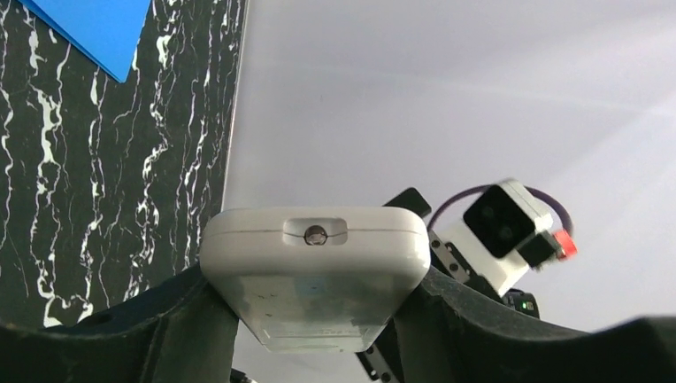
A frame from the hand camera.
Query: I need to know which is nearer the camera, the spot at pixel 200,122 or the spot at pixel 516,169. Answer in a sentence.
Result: Depth-wise, of the spot at pixel 200,122 and the spot at pixel 516,169, the nearer is the spot at pixel 200,122.
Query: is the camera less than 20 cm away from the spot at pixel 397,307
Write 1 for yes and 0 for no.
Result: 1
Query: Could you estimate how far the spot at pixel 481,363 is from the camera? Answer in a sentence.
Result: The estimated depth of the spot at pixel 481,363 from the camera is 6.1 cm.
